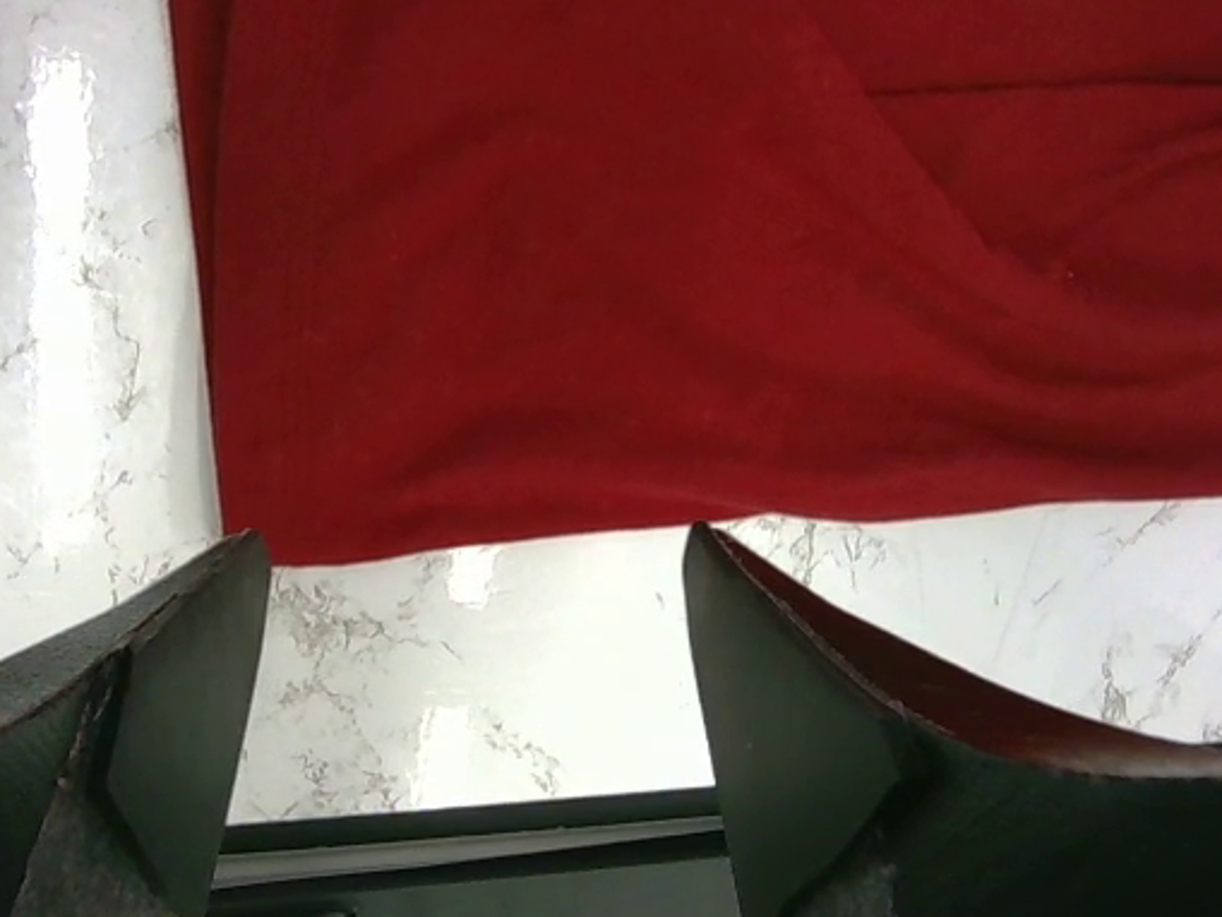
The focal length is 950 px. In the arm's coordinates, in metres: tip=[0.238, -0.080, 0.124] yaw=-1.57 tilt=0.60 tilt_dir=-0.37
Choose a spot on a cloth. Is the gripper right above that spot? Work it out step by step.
Cloth: pixel (647, 190)
Spot straight below the gripper: (373, 377)
Offset right in the picture ~ 0.075 m
Offset up in the picture ~ 0.047 m
Picture right, in the arm's axes = (cos(yaw), sin(yaw)) = (cos(-1.57), sin(-1.57)) = (0.001, -1.000)
Picture up, in the arm's axes = (-sin(yaw), cos(yaw)) = (1.000, 0.001)
Move = offset right * picture right + offset up * picture up = 0.075 * (0.001, -1.000) + 0.047 * (1.000, 0.001) = (0.047, -0.075) m
Target = tip + move = (0.238, -0.080) + (0.047, -0.075) = (0.285, -0.155) m
Distance to move = sqrt(0.047**2 + (-0.075)**2) = 0.089 m
Lined up (within 0.02 m)? 0.089 >= 0.02, so no
